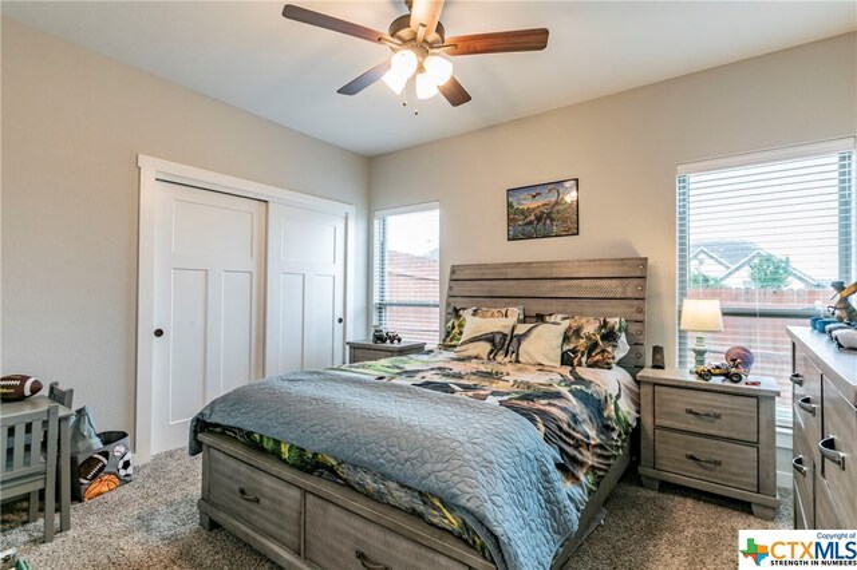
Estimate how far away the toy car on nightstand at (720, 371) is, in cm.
244.1
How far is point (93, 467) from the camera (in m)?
2.389
